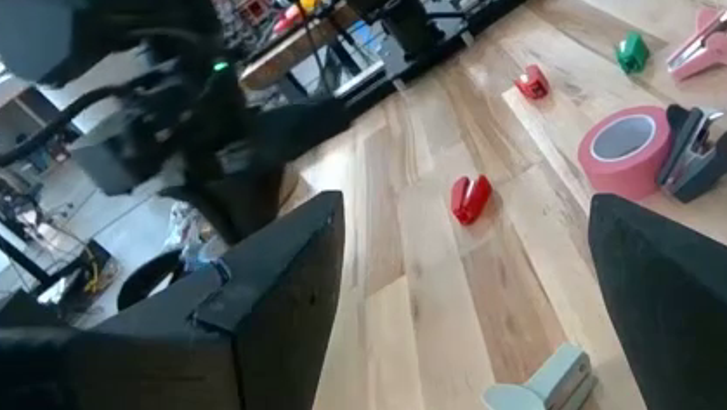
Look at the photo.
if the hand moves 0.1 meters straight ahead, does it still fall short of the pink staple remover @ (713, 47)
yes
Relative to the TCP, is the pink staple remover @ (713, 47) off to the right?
yes
